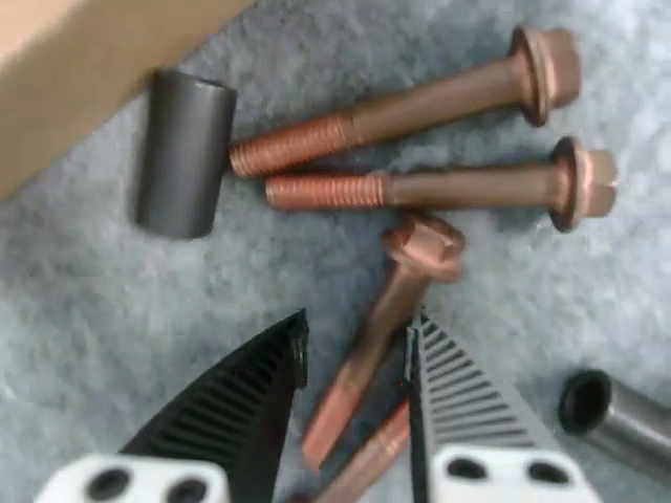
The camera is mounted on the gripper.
[request] What's the range from the camera to the point at (567, 255) (cm)?
[reply] Estimated at 11.3 cm.
[request] What's the range from the camera to the point at (653, 211) (cm)?
[reply] Estimated at 10.8 cm.
[request] What's the range from the camera to the point at (53, 352) (cm)?
[reply] Estimated at 13.6 cm.
[request] What's the range from the camera to the point at (519, 63) (cm)?
[reply] Estimated at 9.2 cm.
